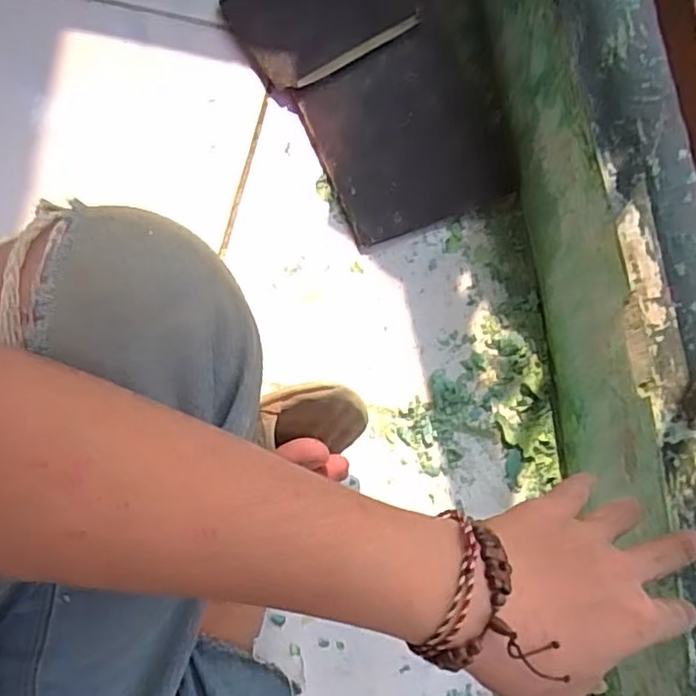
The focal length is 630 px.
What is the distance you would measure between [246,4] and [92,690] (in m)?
0.541

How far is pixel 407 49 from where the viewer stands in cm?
57.5

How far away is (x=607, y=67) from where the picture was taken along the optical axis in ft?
1.432

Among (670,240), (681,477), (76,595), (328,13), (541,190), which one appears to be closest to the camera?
(76,595)

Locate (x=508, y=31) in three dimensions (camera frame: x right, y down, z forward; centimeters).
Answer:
(12.6, -25.1, 53.2)

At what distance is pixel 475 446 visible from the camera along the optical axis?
46.6 cm

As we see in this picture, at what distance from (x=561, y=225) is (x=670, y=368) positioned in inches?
5.59

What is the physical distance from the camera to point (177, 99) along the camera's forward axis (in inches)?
22.73

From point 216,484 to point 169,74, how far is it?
1.541ft

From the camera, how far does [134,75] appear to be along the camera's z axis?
0.568 metres

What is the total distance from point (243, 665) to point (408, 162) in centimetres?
39.9

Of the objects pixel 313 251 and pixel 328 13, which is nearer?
pixel 313 251

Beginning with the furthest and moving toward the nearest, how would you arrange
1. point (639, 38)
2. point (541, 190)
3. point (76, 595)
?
1. point (541, 190)
2. point (639, 38)
3. point (76, 595)

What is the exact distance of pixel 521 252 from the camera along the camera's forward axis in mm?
522

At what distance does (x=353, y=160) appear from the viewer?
0.527m

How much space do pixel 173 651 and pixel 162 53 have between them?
1.599 feet

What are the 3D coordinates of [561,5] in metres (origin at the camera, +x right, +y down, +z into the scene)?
(0.144, -0.232, 0.458)

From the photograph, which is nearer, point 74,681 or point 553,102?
point 74,681

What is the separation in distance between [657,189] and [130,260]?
1.060ft

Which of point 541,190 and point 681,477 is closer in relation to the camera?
point 681,477

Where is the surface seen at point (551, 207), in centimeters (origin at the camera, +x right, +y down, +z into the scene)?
(14.8, -10.1, 48.0)

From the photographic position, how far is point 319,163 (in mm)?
532

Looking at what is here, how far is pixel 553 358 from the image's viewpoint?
1.593ft
